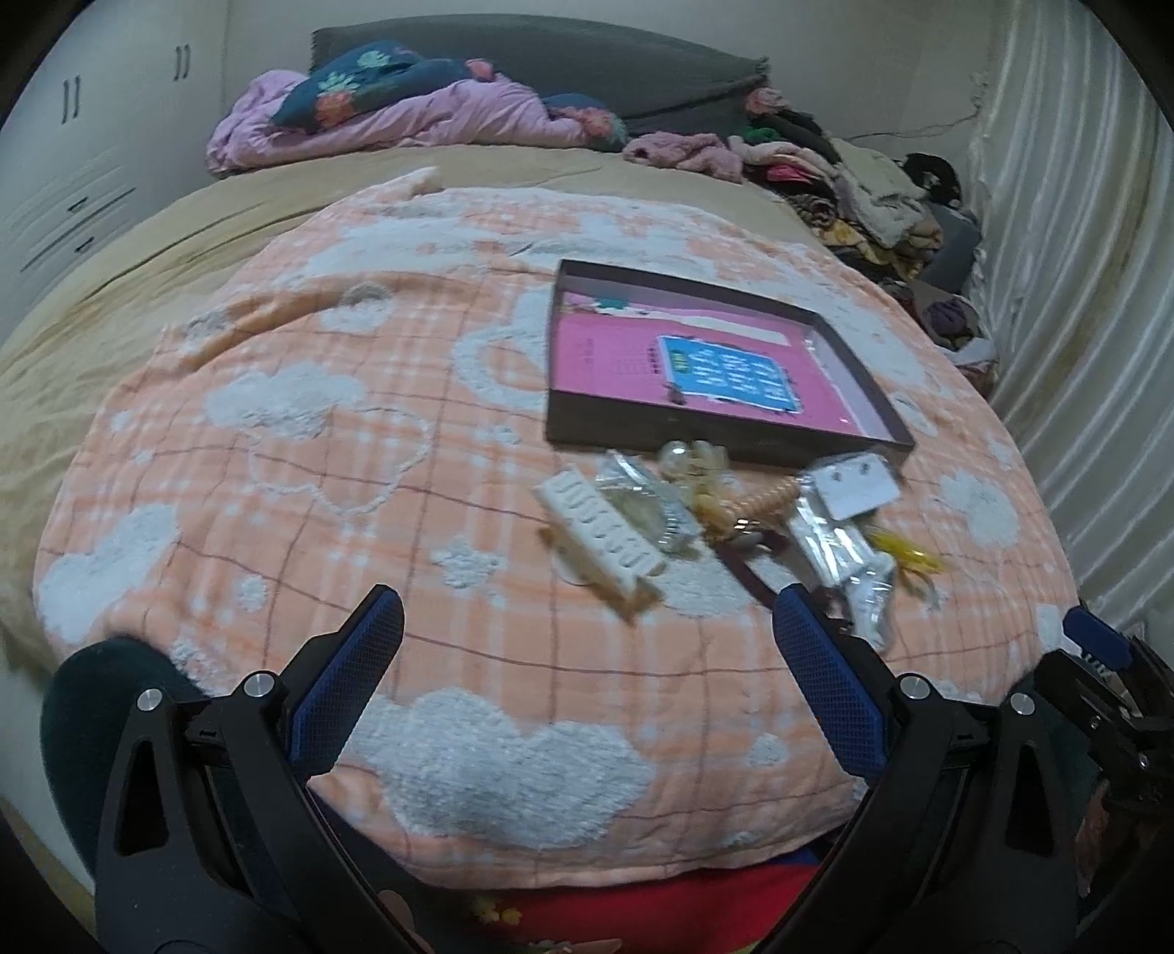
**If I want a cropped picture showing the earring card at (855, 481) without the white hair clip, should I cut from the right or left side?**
left

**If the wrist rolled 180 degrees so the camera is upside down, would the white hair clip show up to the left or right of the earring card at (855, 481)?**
right

